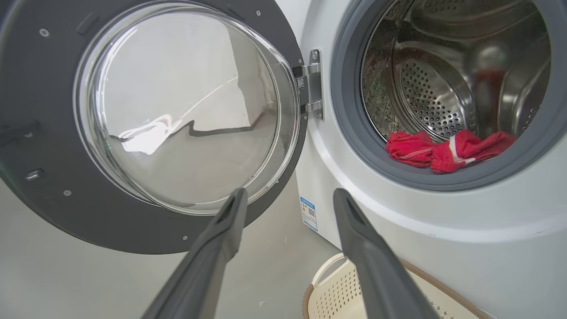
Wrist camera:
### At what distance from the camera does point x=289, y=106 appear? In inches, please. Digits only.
17

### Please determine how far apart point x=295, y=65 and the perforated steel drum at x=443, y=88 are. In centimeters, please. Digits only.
43

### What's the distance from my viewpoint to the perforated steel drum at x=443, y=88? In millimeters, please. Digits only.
556

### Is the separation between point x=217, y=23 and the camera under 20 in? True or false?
true

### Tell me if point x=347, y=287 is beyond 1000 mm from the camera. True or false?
false

